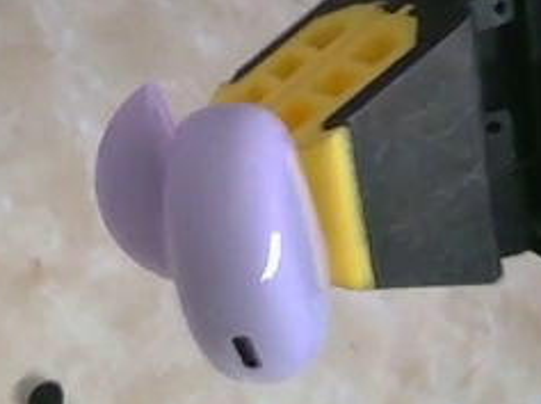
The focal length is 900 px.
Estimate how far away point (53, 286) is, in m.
0.394
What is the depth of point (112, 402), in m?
0.379
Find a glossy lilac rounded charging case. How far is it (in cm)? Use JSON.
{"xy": [202, 192], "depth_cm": 14.1}
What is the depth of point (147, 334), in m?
0.408
